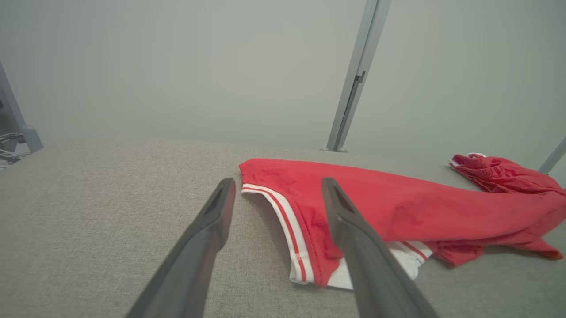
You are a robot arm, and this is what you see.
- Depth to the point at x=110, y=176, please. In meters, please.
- Roughly 0.289 meters
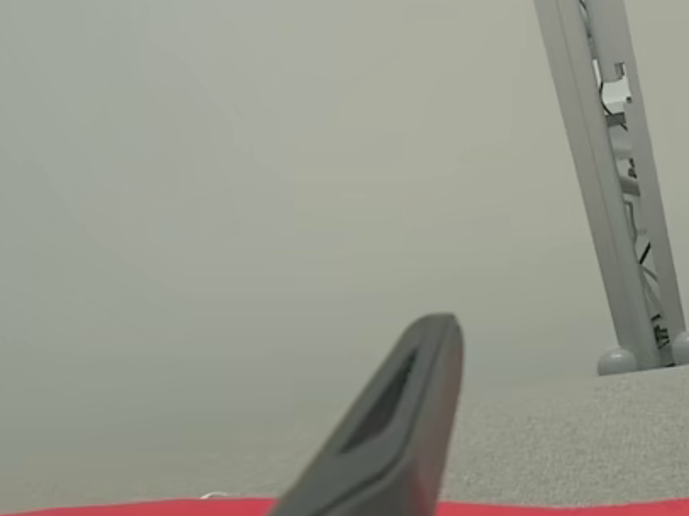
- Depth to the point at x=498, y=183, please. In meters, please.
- Roughly 0.742 meters
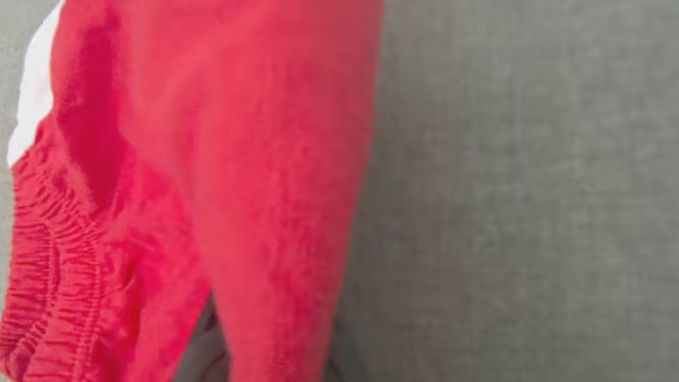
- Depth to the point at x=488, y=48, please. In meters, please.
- Roughly 0.127 meters
